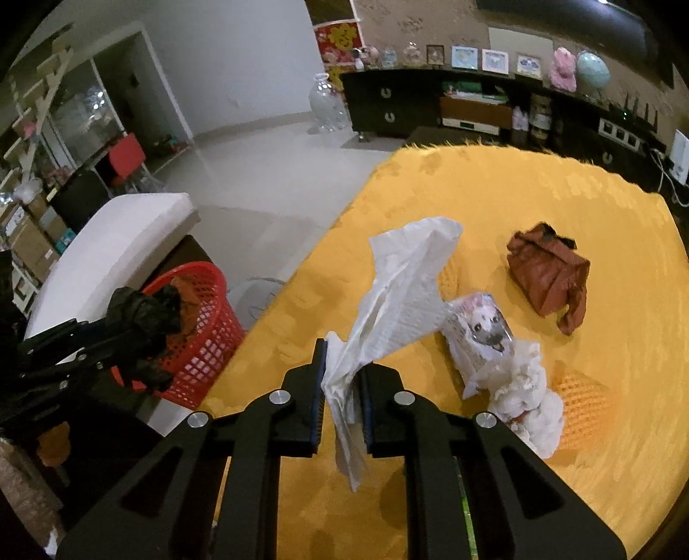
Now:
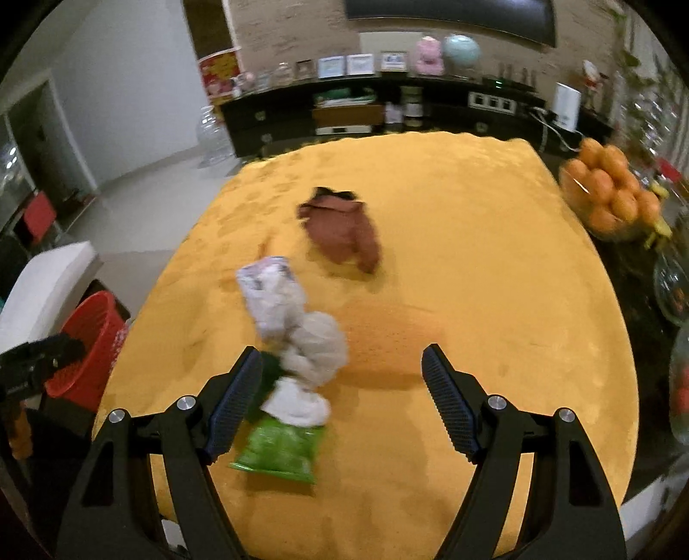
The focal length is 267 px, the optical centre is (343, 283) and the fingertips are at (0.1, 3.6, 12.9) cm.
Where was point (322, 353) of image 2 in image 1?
[548, 440]
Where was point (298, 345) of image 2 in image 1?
[529, 428]
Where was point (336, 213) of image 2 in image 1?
[558, 262]
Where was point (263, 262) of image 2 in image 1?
[472, 299]
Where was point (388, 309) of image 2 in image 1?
[587, 386]
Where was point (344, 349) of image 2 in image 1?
[560, 433]
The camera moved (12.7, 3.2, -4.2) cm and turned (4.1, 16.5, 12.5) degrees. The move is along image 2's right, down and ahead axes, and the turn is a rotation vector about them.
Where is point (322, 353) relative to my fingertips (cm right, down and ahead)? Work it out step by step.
In image 1: (548, 440)
Lens distortion: too large to triangulate
Depth ≈ 17.4 cm
Right of the camera = (x − centre x) × depth / focal length = (322 − 343) × 17.4 / 267 = -1.4 cm
Down from the camera = (y − centre y) × depth / focal length = (353 − 283) × 17.4 / 267 = 4.6 cm
Offset = (right, down, depth) − fingertips = (-1.4, 4.6, 17.4) − (0.1, 3.6, 12.9) = (-1.5, 1.0, 4.5) cm
Between the fingers? no
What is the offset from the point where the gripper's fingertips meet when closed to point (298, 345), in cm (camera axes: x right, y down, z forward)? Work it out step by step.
In image 1: (529, 428)
Lens distortion: too large to triangulate
Depth ≈ 17.7 cm
Right of the camera ≈ -3.1 cm
Down from the camera ≈ 4.3 cm
Offset = (right, down, depth) − fingertips = (-3.1, 4.3, 17.7) − (0.1, 3.6, 12.9) = (-3.2, 0.7, 4.8) cm
Between the fingers? no
